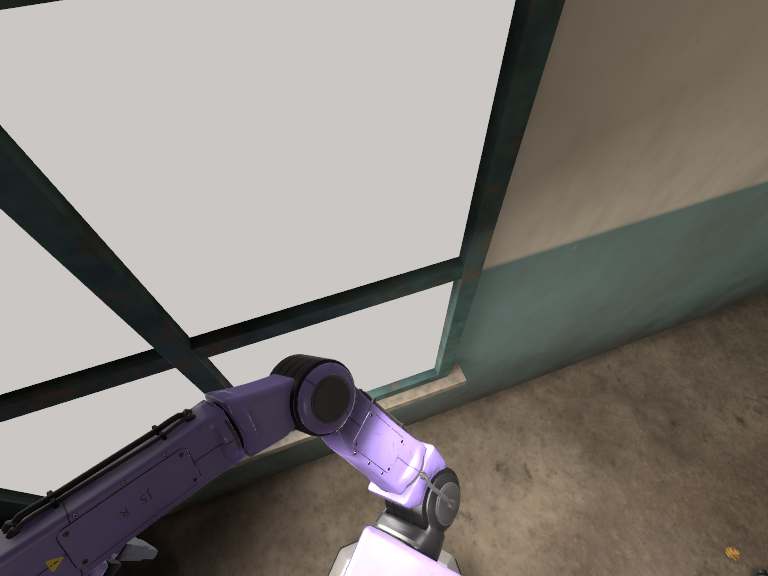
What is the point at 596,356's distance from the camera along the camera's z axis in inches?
78.40

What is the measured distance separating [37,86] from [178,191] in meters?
0.158

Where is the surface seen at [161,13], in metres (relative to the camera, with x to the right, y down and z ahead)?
(-0.191, -0.235, 0.358)

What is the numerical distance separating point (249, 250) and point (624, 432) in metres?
1.834

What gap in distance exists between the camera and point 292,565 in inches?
61.05

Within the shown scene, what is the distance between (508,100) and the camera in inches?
20.72

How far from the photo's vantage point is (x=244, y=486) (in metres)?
1.701

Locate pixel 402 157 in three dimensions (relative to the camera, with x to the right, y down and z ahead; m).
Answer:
(0.026, -0.181, 0.579)

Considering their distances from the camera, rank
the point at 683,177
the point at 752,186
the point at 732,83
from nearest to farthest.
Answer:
the point at 732,83 < the point at 683,177 < the point at 752,186

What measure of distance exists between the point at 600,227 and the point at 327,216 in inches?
26.85

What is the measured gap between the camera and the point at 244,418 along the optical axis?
1.435 feet

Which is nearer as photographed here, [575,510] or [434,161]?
[434,161]

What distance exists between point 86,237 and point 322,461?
1.495 m

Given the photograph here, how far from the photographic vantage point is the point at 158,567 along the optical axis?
5.096 ft

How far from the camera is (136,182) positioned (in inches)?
18.65

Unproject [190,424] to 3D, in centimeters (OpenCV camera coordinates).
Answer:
(-19.4, 13.7, 41.9)

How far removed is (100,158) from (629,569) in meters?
1.995

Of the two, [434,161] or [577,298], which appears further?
[577,298]

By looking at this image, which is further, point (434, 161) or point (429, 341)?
point (429, 341)

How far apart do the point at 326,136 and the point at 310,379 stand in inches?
11.53

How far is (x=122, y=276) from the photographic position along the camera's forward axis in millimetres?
544

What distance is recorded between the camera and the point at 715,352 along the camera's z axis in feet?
6.542

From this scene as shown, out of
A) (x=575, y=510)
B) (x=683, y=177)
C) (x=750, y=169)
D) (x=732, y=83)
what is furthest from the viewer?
(x=575, y=510)
